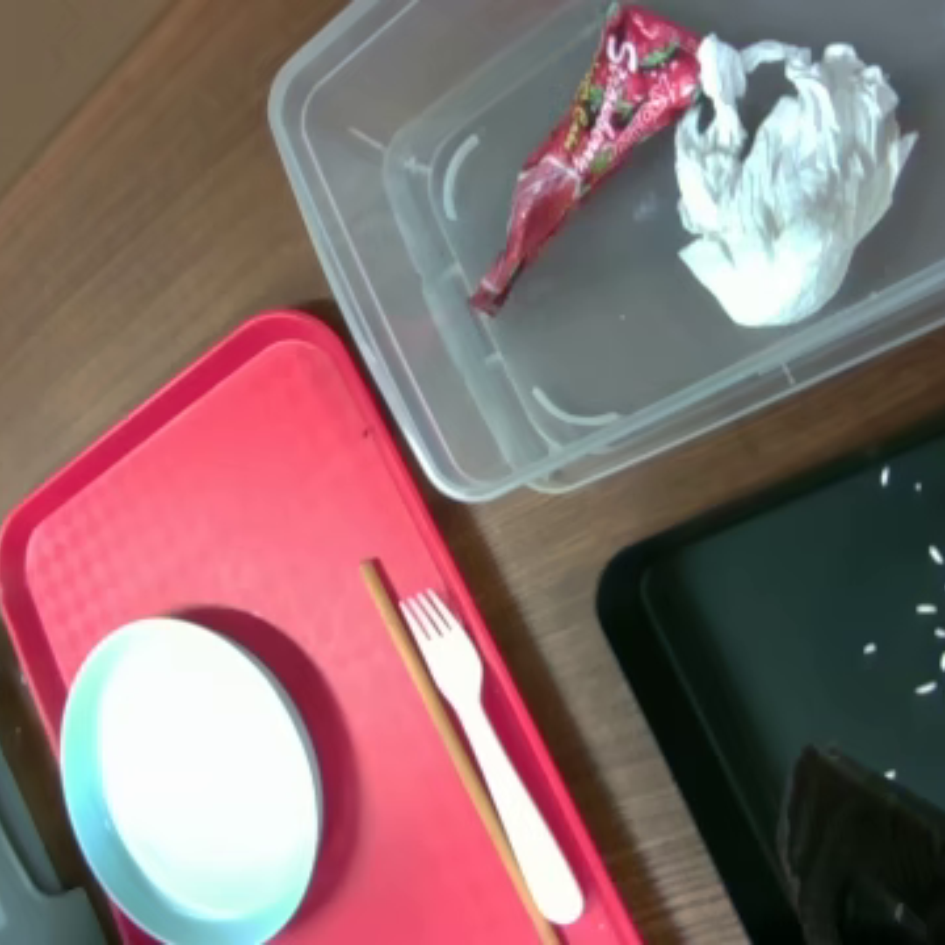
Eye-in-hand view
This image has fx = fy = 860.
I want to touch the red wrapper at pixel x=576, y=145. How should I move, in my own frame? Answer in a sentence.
The move is 3.3 inches to the right, 1.9 inches up and 12.2 inches forward.

